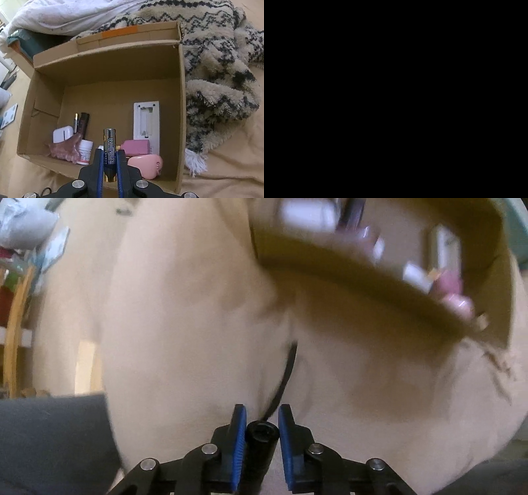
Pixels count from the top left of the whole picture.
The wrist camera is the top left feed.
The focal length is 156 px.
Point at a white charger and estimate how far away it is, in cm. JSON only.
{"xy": [62, 136], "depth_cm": 32.1}
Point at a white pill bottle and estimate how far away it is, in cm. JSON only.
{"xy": [85, 152], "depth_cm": 28.8}
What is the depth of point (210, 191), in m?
0.180
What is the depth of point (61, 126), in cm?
35.4
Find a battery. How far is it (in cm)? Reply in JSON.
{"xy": [109, 149], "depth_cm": 12.1}
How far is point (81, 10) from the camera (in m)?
0.486
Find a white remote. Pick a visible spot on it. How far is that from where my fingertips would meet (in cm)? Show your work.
Where the fingertips would meet: at (111, 158), depth ≈ 12.9 cm
White remote: at (147, 122), depth ≈ 25.3 cm
Forward = object depth − fingertip depth = 25.3 − 12.9 = 12.4 cm
Right of the fingertips ≈ 5.9 cm
Down from the fingertips ≈ -2.5 cm
Total distance = √(forward² + right² + down²) = √(12.4² + 5.9² + (-2.5)²) = 14.0 cm
